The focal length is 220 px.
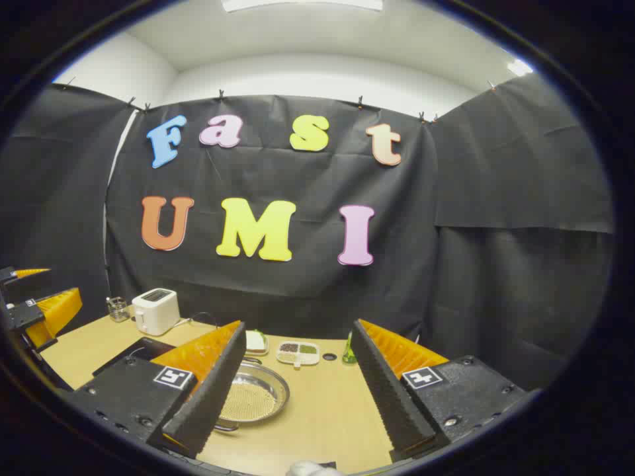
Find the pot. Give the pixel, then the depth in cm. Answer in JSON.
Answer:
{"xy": [257, 396], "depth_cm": 42.0}

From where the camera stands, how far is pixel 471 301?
68.6cm

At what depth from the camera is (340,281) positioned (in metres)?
0.974

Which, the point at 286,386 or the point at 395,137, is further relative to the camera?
the point at 395,137

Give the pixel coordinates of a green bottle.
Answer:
(348, 351)

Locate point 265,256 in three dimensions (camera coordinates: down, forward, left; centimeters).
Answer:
(9.6, 96.2, 24.0)

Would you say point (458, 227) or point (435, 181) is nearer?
point (458, 227)

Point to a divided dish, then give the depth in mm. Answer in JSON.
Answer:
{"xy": [297, 352], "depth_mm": 679}

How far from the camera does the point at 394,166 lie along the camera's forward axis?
3.267ft

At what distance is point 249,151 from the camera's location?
97.6 centimetres

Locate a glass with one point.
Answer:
(118, 307)

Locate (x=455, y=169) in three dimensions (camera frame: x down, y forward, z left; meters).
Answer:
(-0.386, 0.846, -0.695)

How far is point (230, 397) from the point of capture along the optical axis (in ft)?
1.265

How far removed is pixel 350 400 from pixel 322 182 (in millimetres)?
1004

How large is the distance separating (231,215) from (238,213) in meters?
0.033

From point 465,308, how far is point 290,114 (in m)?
1.385

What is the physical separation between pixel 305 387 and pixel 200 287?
0.712m

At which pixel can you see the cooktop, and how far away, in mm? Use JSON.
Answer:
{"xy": [137, 349], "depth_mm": 377}

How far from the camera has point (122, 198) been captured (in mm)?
768

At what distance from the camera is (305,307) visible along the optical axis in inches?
37.87

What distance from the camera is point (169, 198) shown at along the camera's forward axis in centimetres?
86.5

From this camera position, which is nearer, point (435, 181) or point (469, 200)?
point (469, 200)

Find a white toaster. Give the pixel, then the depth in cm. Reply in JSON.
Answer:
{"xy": [157, 311], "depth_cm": 58.2}
